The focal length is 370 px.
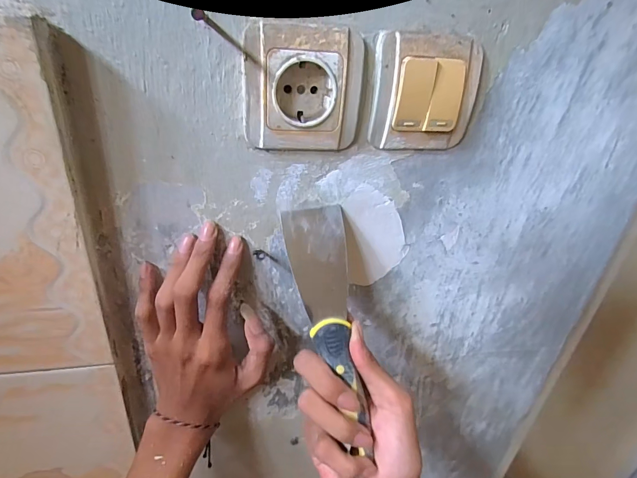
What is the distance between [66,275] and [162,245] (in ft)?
0.217

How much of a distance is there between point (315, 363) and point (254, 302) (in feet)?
0.315

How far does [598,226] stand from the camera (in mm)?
385

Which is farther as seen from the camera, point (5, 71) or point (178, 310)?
point (178, 310)

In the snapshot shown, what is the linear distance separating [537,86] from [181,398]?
39.1cm

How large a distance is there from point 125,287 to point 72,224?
0.242ft

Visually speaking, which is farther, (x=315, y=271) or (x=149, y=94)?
(x=315, y=271)

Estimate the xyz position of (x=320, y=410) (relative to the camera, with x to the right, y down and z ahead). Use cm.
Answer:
(0.1, 11.6, 25.1)

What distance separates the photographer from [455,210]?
13.29 inches

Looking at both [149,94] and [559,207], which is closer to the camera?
[149,94]

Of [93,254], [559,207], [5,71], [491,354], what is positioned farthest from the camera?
[491,354]

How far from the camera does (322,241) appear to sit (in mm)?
296

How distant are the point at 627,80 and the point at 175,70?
35.7cm

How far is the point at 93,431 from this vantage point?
1.113ft

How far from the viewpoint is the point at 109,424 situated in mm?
337

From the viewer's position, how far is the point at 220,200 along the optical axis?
0.933 ft

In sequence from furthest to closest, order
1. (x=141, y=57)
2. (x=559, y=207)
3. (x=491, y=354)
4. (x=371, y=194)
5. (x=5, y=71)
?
(x=491, y=354)
(x=559, y=207)
(x=371, y=194)
(x=141, y=57)
(x=5, y=71)

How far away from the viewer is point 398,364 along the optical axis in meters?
0.418

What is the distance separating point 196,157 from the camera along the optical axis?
265mm

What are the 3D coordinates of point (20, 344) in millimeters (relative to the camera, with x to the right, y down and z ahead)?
(-229, 81, 284)

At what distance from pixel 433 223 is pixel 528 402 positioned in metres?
0.357

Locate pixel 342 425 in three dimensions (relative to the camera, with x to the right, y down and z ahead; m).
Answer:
(0.016, 0.124, 0.247)

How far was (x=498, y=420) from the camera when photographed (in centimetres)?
52.8
